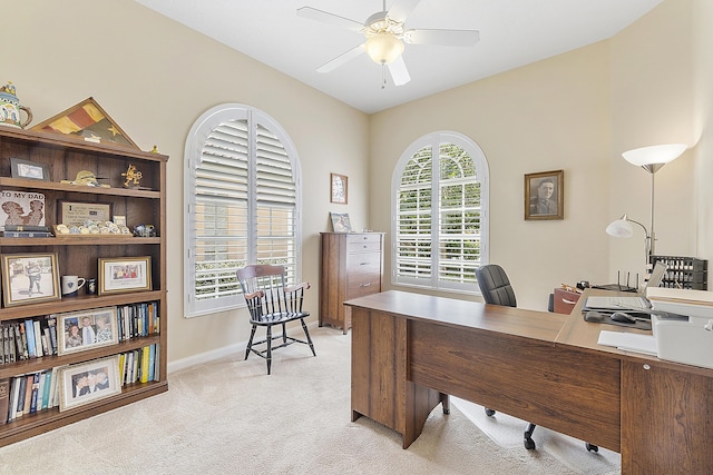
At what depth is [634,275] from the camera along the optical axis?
2.87m

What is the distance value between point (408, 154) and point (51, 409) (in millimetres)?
4278

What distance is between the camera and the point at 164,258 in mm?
2488

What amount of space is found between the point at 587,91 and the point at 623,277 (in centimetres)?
181

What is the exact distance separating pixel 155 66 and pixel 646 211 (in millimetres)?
4266

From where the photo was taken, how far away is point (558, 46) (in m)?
3.18

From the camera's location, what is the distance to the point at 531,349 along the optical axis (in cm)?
149

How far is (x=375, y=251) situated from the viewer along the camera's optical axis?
431 cm

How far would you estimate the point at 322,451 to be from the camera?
1816 mm

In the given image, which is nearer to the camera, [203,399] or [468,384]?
[468,384]

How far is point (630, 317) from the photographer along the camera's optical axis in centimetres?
156

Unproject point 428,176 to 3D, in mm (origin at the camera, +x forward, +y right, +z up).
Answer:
(4359, 960, 818)

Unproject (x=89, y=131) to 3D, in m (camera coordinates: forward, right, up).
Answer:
(2.23, -1.82, 0.72)

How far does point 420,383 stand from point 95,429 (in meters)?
1.99

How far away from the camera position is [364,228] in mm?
4930

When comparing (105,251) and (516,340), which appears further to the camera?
(105,251)

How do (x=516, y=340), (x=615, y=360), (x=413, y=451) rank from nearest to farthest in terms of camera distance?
1. (x=615, y=360)
2. (x=516, y=340)
3. (x=413, y=451)

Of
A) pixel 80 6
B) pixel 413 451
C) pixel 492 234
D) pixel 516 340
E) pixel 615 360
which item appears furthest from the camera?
pixel 492 234

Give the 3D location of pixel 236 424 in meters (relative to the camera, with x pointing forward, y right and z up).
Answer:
(2.06, -0.76, -1.18)

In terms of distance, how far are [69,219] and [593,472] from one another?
136 inches

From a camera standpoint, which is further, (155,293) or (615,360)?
(155,293)

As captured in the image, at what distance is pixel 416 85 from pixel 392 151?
3.28 ft

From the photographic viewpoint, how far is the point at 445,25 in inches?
110
